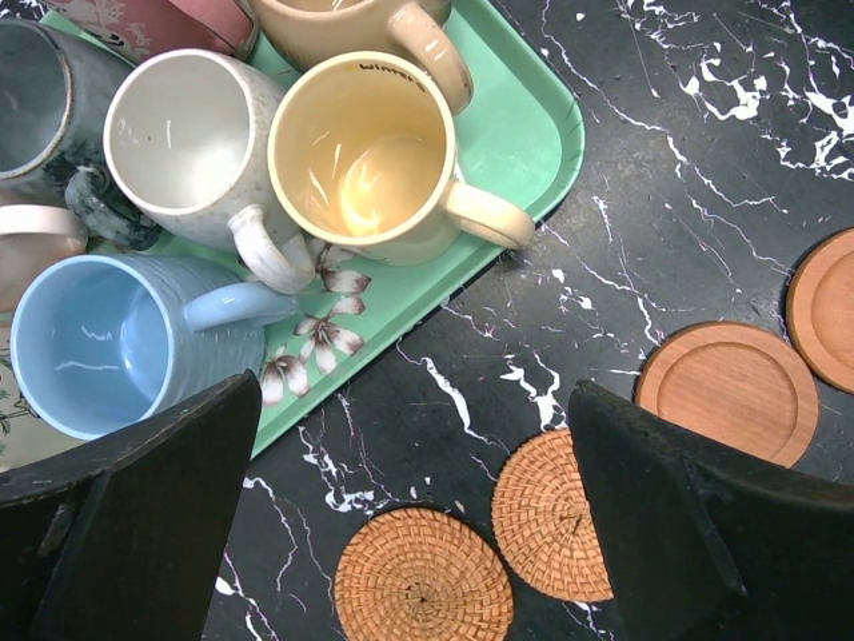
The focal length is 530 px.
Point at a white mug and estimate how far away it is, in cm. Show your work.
Pixel: (191, 114)
Endpoints: (186, 237), (271, 83)
Size in pixels = √((271 - 186)² + (237 - 83)²) = 176 px
Physical size ≈ 8.5 cm
Depth = focal length · physical size / size in pixels = 530 · 8.5 / 176 = 25.6 cm
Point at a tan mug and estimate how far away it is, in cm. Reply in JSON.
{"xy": [363, 136], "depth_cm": 28.2}
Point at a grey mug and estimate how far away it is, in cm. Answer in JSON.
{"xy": [60, 80], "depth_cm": 26.9}
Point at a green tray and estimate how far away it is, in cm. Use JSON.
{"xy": [521, 130], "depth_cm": 29.7}
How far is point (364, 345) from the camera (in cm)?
31.2
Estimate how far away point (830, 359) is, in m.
0.267
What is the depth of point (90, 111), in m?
0.255
